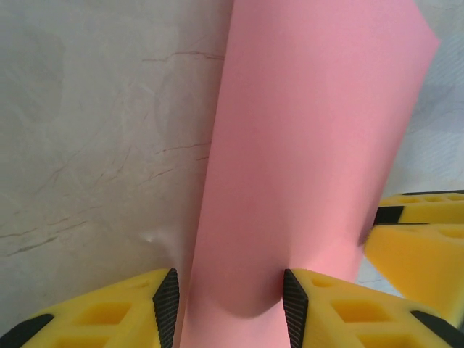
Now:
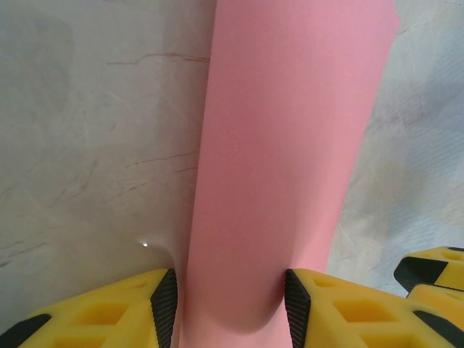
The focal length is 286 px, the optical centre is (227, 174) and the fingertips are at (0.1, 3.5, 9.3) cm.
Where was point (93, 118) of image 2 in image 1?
[129, 108]
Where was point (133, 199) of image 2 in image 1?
[161, 184]
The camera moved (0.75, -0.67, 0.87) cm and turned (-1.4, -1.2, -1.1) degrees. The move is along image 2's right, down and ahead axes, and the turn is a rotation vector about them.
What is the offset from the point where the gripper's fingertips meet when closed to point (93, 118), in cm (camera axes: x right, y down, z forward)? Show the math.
Same point in image 1: (129, 108)
Lens distortion: small
Without the rotation = (129, 108) rotated by (1.4, 1.2, 1.1) degrees = (136, 99)
Parallax in x = 136 − 93 = 43 px
Pixels from centre = 136 − 227 = -91 px
Depth = (focal length × move right − pixels from centre × move ahead) ÷ parallax = (286 × 0.75 − (-91) × 0.87) ÷ 43 = (214.5 − (-79.17)) ÷ 43 = 293.67 ÷ 43 = 6.8 cm
Right of the camera = (x − centre x) × depth ÷ focal length = (93 − 227) × 6.8 ÷ 286 = -3.2 cm
Down from the camera = (y − centre y) × depth ÷ focal length = (118 − 174) × 6.8 ÷ 286 = -1.3 cm
Offset = (right, down, depth) − fingertips = (-3.2, -1.3, 6.8) − (0.1, 3.5, 9.3) = (-3.3, -4.8, -2.5) cm
Is that point where the fingertips would close? no
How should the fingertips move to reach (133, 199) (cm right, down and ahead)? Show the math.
Same point in image 1: (161, 184)
Lens distortion: small
Without the rotation = (161, 184) rotated by (1.4, 1.2, 1.1) degrees = (167, 176)
Parallax in x = 167 − 133 = 34 px
Pixels from centre = 167 − 227 = -60 px
Depth = (focal length × move right − pixels from centre × move ahead) ÷ parallax = (286 × 0.75 − (-60) × 0.87) ÷ 34 = (214.5 − (-52.2)) ÷ 34 = 266.7 ÷ 34 = 7.8 cm
Right of the camera = (x − centre x) × depth ÷ focal length = (133 − 227) × 7.8 ÷ 286 = -2.6 cm
Down from the camera = (y − centre y) × depth ÷ focal length = (199 − 174) × 7.8 ÷ 286 = 0.7 cm
Offset = (right, down, depth) − fingertips = (-2.6, 0.7, 7.8) − (0.1, 3.5, 9.3) = (-2.7, -2.8, -1.5) cm
Is that point where the fingertips would close? no
